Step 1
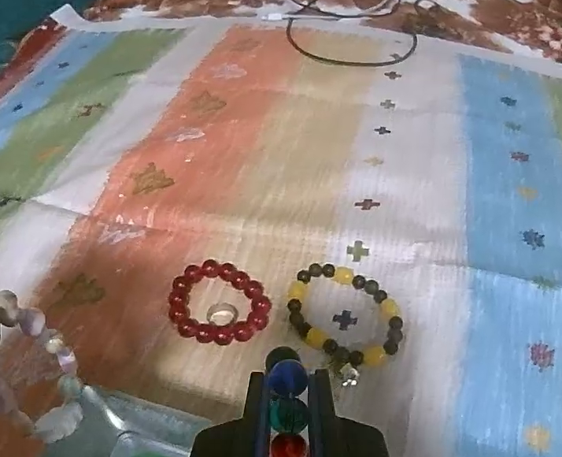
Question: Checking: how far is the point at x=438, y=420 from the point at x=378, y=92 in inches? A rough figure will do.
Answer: ~15 in.

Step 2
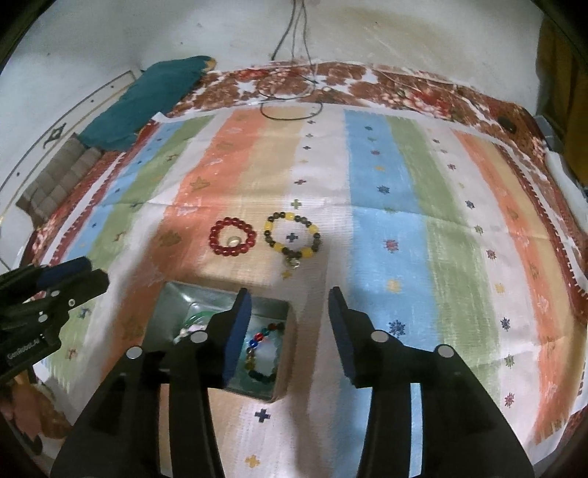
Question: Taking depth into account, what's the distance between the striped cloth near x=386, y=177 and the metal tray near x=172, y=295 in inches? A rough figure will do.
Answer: ~15 in.

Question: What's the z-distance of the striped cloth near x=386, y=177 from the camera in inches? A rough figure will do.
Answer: ~15 in.

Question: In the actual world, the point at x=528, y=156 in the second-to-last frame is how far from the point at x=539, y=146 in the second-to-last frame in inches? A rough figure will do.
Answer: ~1 in.

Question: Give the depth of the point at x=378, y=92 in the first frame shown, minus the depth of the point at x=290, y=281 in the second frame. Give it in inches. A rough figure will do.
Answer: 10 in.

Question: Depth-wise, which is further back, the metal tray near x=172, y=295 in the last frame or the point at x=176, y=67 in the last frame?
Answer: The point at x=176, y=67 in the last frame.

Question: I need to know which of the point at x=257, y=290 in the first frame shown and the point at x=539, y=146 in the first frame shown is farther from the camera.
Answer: The point at x=539, y=146 in the first frame shown.

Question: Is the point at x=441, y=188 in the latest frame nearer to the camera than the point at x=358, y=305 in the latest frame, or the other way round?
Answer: The point at x=358, y=305 in the latest frame.

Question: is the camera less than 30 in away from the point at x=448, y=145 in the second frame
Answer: Yes.

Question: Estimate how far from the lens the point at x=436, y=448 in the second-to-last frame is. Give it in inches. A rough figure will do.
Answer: ~10 in.

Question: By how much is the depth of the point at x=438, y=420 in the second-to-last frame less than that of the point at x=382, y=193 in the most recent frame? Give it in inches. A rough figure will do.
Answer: 4 in.

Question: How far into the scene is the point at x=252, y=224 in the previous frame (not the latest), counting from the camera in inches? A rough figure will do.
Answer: ~15 in.

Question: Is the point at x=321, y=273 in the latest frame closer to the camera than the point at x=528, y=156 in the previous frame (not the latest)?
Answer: Yes.

